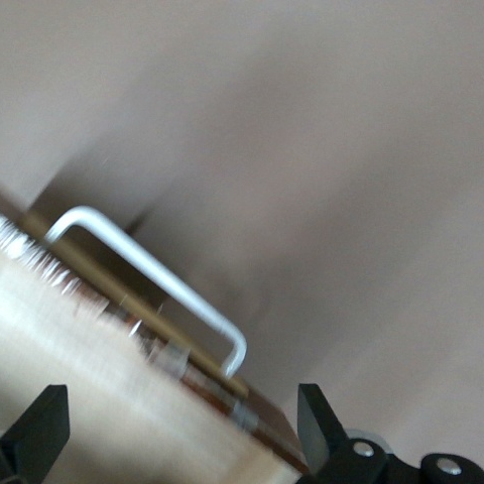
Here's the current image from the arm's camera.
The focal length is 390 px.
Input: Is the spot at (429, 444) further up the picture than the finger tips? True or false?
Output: false
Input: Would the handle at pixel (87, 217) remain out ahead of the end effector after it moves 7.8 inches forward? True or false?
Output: false
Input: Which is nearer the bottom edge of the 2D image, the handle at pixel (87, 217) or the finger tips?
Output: the finger tips
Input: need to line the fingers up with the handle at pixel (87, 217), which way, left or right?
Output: left
